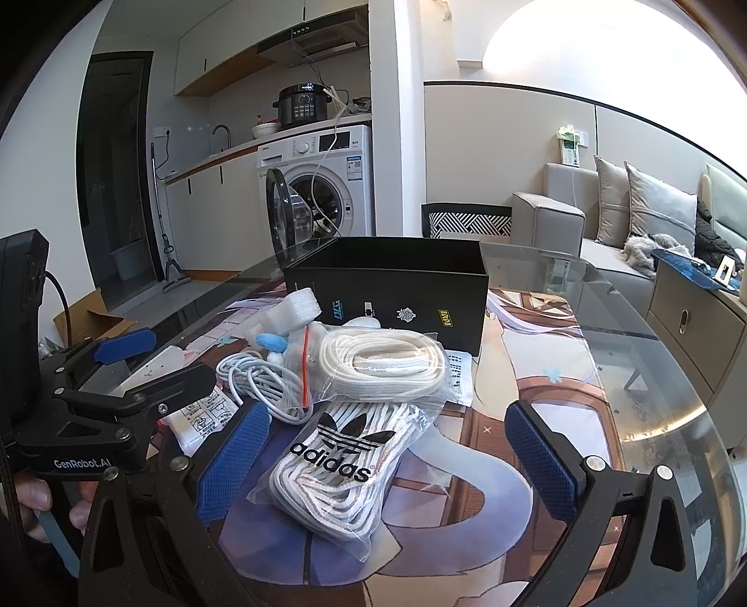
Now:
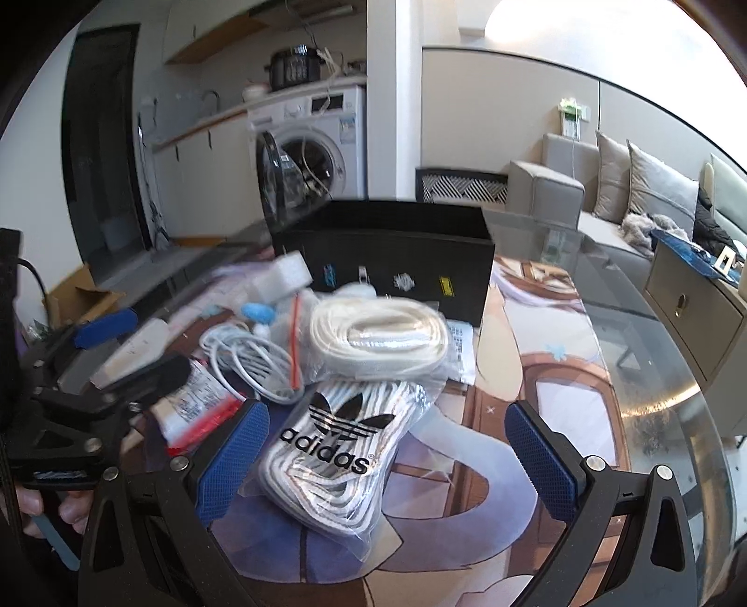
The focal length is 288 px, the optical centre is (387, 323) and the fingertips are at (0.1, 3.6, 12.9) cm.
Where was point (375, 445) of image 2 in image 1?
[376, 458]
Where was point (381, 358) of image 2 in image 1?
[383, 381]
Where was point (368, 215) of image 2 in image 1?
[371, 252]
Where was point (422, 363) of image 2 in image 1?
[421, 387]
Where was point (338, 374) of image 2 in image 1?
[344, 396]
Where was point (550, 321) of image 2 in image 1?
[547, 346]
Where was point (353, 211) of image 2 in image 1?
[358, 249]
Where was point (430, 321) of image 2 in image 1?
[429, 348]
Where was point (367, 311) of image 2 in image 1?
[371, 340]
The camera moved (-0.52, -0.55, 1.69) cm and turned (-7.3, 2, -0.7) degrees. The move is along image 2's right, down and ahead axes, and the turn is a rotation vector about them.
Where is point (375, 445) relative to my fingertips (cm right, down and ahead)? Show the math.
Same point in image 1: (376, 458)
Lens distortion: too large to triangulate
Depth ≈ 12.2 cm
Right of the camera ≈ -0.6 cm
Down from the camera ≈ 5.5 cm
Offset = (right, down, depth) − fingertips = (-0.6, 5.5, 12.2) − (0.1, 3.6, 12.9) = (-0.7, 1.9, -0.7) cm
Is that point where the fingertips would close? maybe
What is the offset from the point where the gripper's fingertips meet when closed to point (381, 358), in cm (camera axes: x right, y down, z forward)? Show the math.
Same point in image 1: (383, 381)
Lens distortion: small
With the camera's turn undone = (383, 381) rotated by (7.3, -2, 0.7) degrees = (373, 344)
Parallax in y = 344 − 358 = -14 px
Pixels from centre = 344 − 323 = 21 px
Depth = (focal length × move down − pixels from centre × move ahead) / parallax = (288 × (-0.55) − 21 × 1.69) / (-14) = (-158.4 − 35.49) / (-14) = -193.89 / (-14) = 13.8 cm
Right of the camera = (x − centre x) × depth / focal length = (381 − 387) × 13.8 / 288 = -0.3 cm
Down from the camera = (y − centre y) × depth / focal length = (358 − 323) × 13.8 / 288 = 1.7 cm
Offset = (right, down, depth) − fingertips = (-0.3, 1.7, 13.8) − (0.1, 3.6, 12.9) = (-0.4, -1.9, 0.9) cm
Is that point where the fingertips would close? maybe
